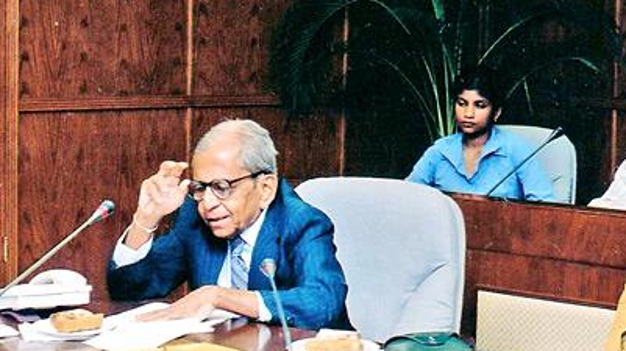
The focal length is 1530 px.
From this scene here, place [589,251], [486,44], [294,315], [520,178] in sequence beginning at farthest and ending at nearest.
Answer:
[486,44]
[520,178]
[589,251]
[294,315]

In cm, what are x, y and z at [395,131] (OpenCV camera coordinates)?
(35, -19, 656)

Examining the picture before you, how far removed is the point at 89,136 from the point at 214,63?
0.67m

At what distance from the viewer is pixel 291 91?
20.2ft

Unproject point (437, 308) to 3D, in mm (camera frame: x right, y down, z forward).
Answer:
(294, 312, 3611)

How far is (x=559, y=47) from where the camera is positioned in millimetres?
6330

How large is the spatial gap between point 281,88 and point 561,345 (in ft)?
6.69

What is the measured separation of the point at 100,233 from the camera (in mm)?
5625

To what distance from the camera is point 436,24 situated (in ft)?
20.3

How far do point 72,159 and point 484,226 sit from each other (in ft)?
5.31

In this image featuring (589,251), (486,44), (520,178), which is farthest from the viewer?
(486,44)

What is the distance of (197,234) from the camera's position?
3.76m

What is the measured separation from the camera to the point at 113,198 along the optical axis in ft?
18.6

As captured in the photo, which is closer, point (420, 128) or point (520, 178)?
point (520, 178)

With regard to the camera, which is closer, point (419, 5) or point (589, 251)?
point (589, 251)

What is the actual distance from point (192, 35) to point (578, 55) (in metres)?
1.58

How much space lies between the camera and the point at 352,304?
383 cm

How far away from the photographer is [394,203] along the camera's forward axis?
3.76m

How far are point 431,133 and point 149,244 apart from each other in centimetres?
276

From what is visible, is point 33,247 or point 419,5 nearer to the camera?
point 33,247

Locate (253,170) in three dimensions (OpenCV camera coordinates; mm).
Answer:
(-140, -11, 3614)

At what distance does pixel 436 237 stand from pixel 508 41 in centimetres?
277

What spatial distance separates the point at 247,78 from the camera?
613cm
